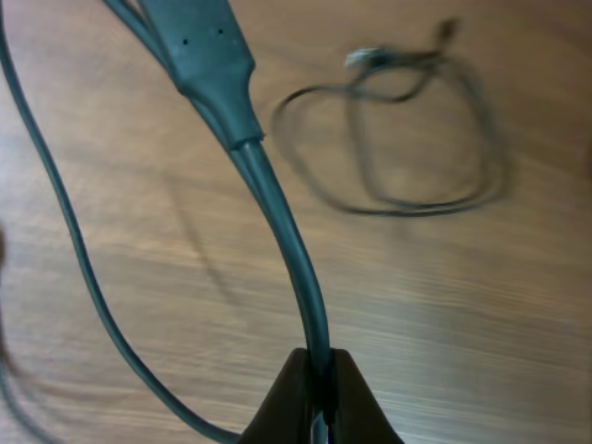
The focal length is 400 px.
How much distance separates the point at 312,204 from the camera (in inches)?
11.27

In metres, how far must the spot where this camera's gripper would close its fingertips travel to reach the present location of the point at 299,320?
0.190

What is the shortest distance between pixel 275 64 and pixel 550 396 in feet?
1.177

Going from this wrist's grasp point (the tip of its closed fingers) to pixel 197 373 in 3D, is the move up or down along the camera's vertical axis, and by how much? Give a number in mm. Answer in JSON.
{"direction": "down", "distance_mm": 64}

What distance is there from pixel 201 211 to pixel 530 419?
0.323 m

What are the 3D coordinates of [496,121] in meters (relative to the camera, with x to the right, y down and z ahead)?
(0.170, -0.085, 0.327)

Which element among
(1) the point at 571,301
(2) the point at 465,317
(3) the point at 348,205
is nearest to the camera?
(3) the point at 348,205

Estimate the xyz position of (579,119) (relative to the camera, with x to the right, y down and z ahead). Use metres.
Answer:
(0.261, -0.095, 0.350)

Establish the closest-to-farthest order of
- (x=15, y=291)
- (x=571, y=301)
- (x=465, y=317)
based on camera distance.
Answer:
(x=15, y=291)
(x=465, y=317)
(x=571, y=301)

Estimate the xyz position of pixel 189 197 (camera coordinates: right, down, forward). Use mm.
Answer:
(-69, -16, 266)

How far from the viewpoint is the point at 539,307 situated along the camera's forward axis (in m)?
0.333

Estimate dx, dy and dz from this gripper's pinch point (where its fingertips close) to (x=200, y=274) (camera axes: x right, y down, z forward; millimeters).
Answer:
(-68, 0, 173)

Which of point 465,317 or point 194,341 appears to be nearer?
point 194,341

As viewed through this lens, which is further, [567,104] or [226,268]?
[567,104]

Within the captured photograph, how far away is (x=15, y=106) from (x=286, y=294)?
0.201 meters

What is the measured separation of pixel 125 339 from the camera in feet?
0.839

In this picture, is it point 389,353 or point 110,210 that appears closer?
point 110,210

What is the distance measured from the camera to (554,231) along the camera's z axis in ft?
1.114

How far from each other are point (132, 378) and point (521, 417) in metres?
0.309

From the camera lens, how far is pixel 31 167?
9.67 inches

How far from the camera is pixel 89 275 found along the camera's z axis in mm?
252

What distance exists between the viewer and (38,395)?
0.802 ft

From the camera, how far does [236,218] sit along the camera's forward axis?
0.273 m

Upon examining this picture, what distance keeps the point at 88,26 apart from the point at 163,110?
66 millimetres

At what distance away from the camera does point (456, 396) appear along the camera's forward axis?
12.26 inches

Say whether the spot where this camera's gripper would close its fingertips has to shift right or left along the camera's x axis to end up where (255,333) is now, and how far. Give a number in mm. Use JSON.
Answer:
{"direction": "left", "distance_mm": 33}

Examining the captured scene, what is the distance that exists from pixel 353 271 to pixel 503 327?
145 millimetres
